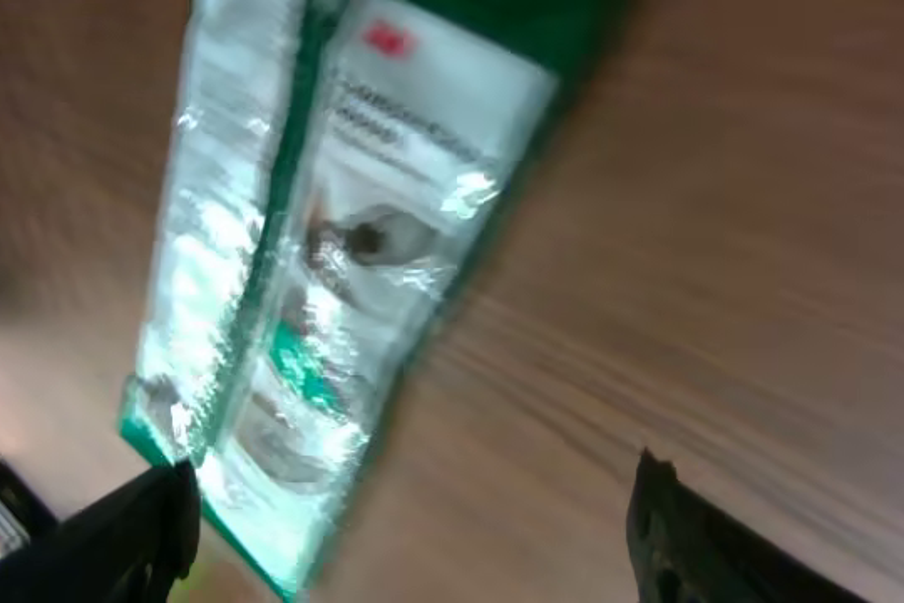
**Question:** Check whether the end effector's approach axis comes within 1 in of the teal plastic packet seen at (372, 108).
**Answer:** No.

